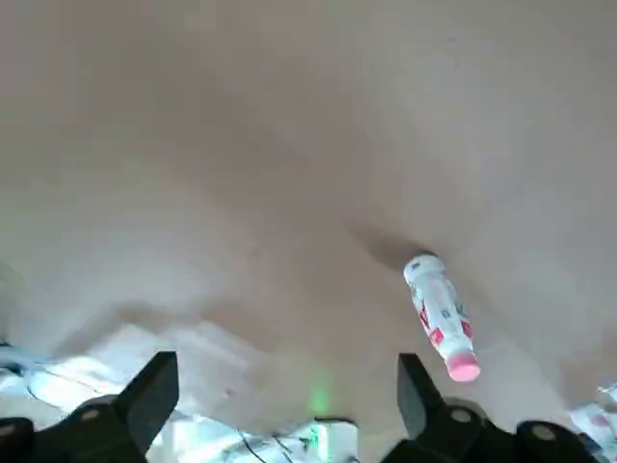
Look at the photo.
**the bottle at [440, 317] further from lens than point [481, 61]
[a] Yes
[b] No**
[a]

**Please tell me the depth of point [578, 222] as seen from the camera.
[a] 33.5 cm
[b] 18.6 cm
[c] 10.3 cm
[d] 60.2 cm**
[d]

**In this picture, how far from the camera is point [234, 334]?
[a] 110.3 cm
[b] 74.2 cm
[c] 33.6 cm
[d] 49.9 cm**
[b]

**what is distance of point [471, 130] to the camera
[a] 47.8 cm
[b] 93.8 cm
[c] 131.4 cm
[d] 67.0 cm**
[a]

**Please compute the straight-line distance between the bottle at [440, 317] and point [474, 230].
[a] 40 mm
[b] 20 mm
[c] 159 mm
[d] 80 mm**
[c]

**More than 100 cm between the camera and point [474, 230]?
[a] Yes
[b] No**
[b]

